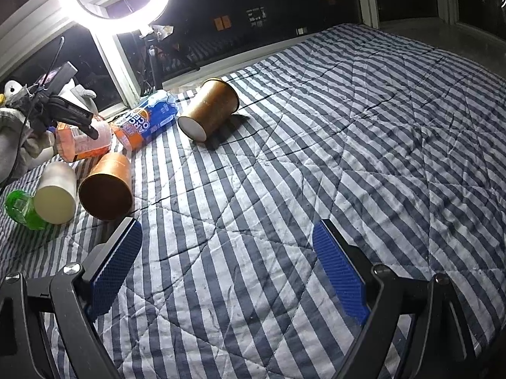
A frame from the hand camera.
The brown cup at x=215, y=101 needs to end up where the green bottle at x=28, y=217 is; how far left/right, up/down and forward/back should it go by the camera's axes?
Left by 324 mm, down by 189 mm, back by 65 mm.
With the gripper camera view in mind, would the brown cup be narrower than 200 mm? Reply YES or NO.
YES.
